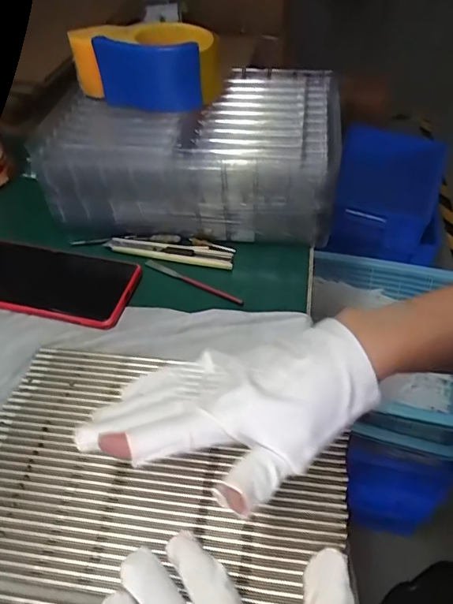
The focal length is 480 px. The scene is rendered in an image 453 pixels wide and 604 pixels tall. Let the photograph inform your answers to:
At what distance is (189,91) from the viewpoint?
44.7 cm

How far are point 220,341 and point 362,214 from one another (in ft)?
2.956

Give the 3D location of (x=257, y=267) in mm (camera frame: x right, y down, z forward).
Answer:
(30, -34, 469)

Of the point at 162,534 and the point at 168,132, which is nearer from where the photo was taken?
the point at 162,534

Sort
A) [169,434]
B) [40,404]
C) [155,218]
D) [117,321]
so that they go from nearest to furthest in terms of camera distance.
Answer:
[169,434] → [40,404] → [117,321] → [155,218]

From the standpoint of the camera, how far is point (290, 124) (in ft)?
1.502

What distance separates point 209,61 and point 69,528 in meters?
0.404

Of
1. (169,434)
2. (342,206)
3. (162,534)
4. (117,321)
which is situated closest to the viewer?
(169,434)

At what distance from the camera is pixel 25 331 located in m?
0.409

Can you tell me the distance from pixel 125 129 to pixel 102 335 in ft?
0.653

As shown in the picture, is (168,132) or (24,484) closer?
(24,484)

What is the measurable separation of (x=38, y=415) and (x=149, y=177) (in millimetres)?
221

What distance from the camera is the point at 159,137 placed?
450 millimetres

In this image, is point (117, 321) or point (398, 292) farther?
point (398, 292)

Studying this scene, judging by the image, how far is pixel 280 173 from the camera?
1.355 feet

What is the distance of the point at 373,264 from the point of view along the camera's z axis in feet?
2.711

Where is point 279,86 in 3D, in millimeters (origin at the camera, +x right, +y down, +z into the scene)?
(56, -226, 503)

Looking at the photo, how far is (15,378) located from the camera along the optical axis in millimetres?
378

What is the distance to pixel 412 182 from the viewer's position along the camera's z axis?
4.389ft

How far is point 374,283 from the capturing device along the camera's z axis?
842 mm

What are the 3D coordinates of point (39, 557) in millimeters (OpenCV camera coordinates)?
(-114, 156, 293)

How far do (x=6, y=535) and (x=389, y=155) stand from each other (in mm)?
1286
